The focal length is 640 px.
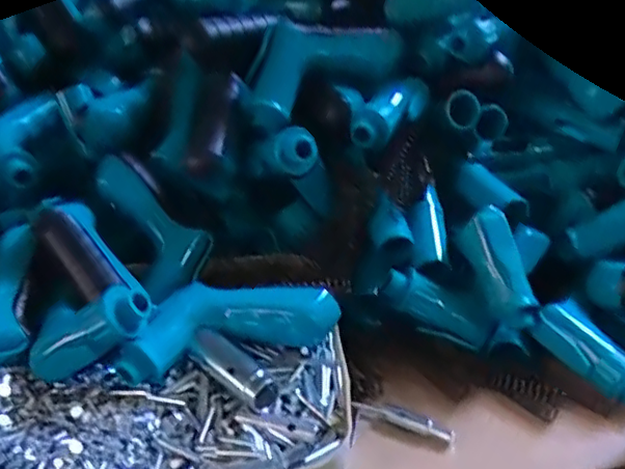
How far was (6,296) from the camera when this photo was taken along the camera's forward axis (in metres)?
0.445

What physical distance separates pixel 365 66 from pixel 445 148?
0.332 feet

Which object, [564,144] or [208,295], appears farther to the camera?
[564,144]

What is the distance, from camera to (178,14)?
1.975ft

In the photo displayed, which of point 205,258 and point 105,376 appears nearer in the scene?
point 105,376

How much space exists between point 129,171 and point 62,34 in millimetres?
224

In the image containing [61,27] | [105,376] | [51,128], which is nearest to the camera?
[105,376]

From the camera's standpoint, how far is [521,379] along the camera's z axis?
464 millimetres

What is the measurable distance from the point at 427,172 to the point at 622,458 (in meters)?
0.238

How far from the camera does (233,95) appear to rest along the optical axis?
50.9cm

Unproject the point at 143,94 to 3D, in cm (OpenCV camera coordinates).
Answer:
(-14.2, -11.8, 54.2)

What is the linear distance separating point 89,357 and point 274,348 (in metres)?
0.119

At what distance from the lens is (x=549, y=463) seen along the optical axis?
395 mm

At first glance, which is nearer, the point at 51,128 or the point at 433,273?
the point at 433,273

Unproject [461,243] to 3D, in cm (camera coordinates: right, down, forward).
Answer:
(11.0, 0.7, 47.5)

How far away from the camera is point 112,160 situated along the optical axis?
19.68 inches

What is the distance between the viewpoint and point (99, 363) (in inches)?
16.73

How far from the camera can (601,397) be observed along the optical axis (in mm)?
436

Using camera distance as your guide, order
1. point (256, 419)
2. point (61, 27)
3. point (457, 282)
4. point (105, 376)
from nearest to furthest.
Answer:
point (256, 419) → point (105, 376) → point (457, 282) → point (61, 27)

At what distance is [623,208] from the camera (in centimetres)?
49.1

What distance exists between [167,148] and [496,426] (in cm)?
31.8

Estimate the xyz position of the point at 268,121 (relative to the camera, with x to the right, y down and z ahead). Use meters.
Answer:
(-0.033, -0.084, 0.477)
